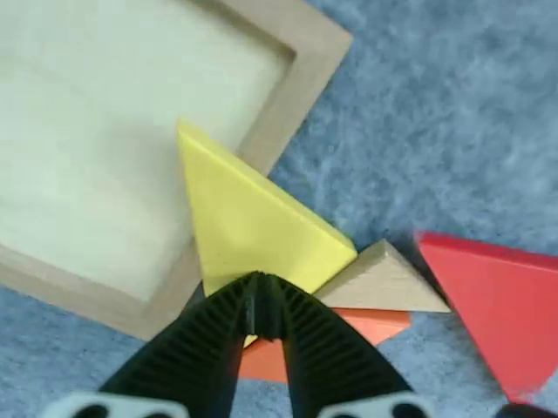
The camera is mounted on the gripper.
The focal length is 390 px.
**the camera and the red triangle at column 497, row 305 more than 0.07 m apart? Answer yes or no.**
yes

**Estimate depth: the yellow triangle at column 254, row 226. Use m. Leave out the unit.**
0.111

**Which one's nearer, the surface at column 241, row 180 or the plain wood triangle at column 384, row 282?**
surface at column 241, row 180

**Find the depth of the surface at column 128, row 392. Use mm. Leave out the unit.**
76

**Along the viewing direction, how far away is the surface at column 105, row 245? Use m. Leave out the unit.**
0.127

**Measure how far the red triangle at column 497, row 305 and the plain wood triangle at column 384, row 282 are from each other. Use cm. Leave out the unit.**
3.8

